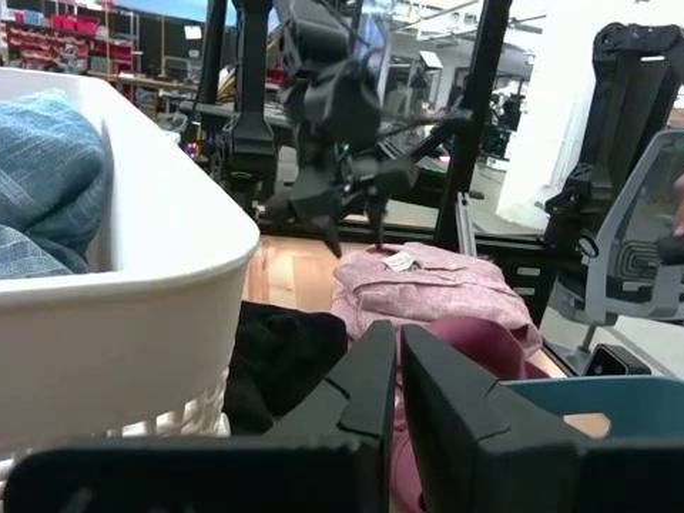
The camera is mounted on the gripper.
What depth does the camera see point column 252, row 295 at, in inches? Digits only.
24.7
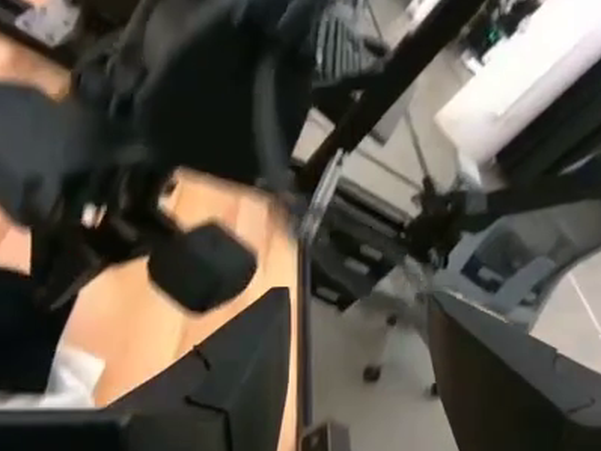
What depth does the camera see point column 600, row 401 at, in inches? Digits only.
2.3
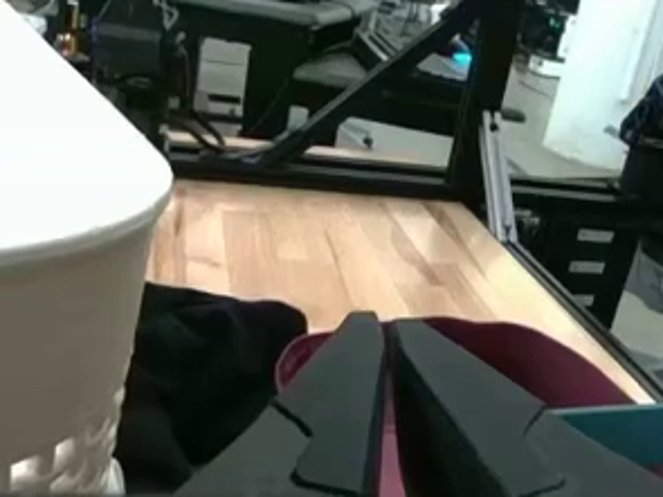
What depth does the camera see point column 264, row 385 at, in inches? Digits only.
15.1
